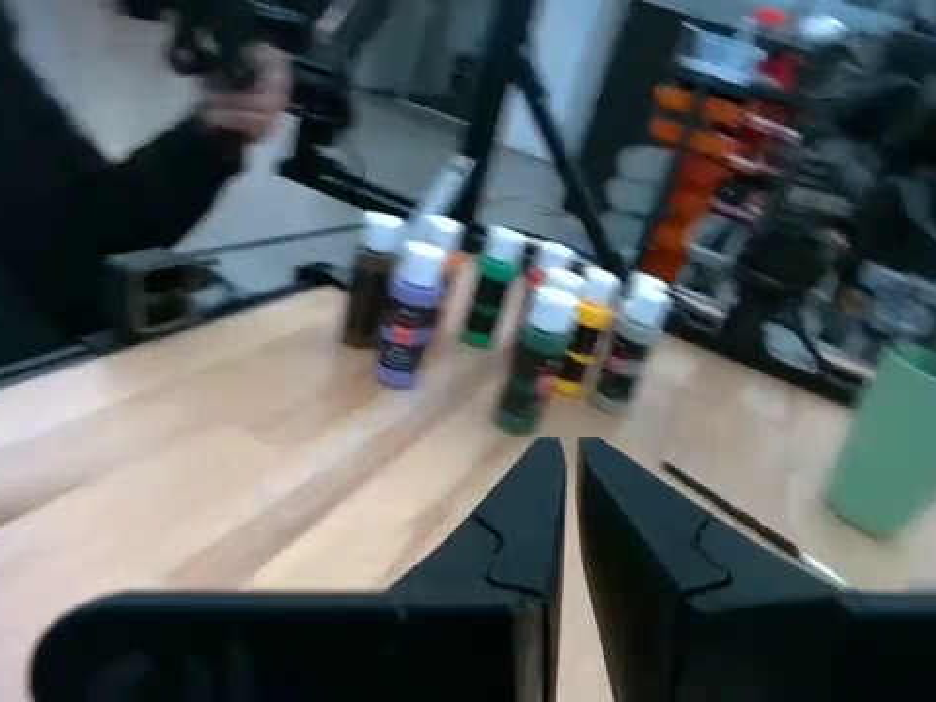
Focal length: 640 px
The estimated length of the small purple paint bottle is 10.2 centimeters.
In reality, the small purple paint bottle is 3.1 centimeters wide.
